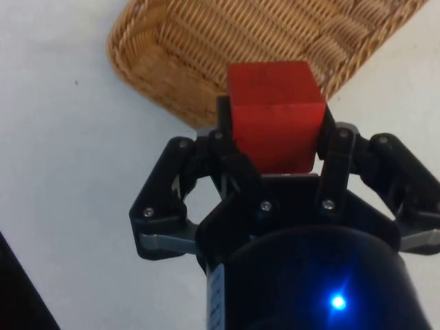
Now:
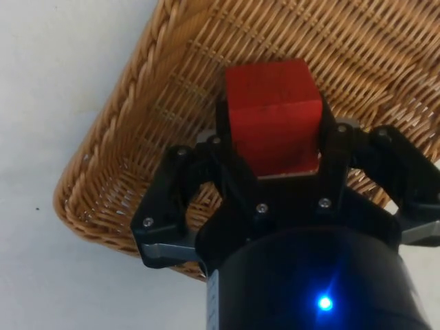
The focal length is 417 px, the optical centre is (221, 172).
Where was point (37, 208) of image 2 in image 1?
[76, 82]
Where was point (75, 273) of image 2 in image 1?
[98, 154]
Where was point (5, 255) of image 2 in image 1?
[41, 130]
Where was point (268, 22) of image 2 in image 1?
out of view
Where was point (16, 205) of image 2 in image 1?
[59, 79]
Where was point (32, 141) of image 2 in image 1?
[84, 16]
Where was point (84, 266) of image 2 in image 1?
[106, 147]
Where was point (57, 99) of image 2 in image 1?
out of view
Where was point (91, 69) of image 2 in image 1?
out of view
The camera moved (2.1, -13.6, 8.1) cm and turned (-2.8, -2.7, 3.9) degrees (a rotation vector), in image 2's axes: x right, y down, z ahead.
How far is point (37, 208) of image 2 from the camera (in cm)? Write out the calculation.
Match in image 1: (76, 82)
Lens distortion: small
Without the rotation = (76, 82) rotated by (2.8, 2.7, -3.9) degrees = (90, 71)
Disparity in y = 71 - 208 = -137 px
Pixels from centre = 71 - 172 = -101 px
Depth = (focal length × move down - pixels from centre × move ahead) / disparity = (417 × (-13.6) - (-101) × 8.1) / (-137) = (-5671.2 - (-818.1)) / (-137) = -4853.1 / (-137) = 35.4 cm
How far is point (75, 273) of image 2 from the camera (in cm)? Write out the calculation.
Match in image 1: (98, 154)
Lens distortion: small
Without the rotation = (98, 154) rotated by (2.8, 2.7, -3.9) degrees = (117, 142)
Disparity in y = 142 - 273 = -131 px
Pixels from centre = 142 - 172 = -30 px
Depth = (focal length × move down - pixels from centre × move ahead) / disparity = (417 × (-13.6) - (-30) × 8.1) / (-131) = (-5671.2 - (-243)) / (-131) = -5428.2 / (-131) = 41.4 cm
